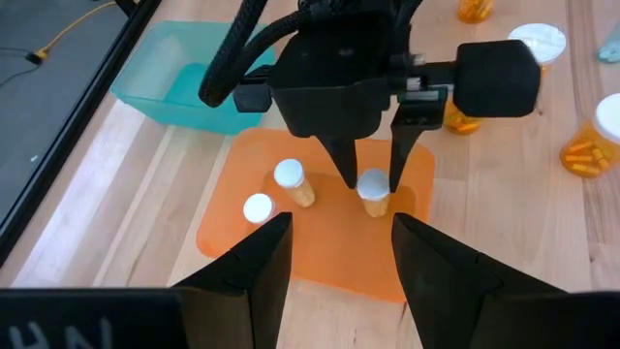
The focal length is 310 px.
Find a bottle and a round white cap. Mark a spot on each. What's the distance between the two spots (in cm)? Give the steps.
Bottle: pixel (289, 175), depth: about 27.9 cm
Round white cap: pixel (543, 38), depth: about 27.8 cm
Difference across the image: about 26.0 cm
Depth difference = 27.9 - 27.8 = 0.1 cm
Distance = sqrt(difference across the image^2 + depth difference^2) = sqrt(26.0^2 + 0.1^2) = 26.0 cm
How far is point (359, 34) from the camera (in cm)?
15.6
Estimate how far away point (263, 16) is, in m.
0.490
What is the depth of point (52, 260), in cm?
38.0
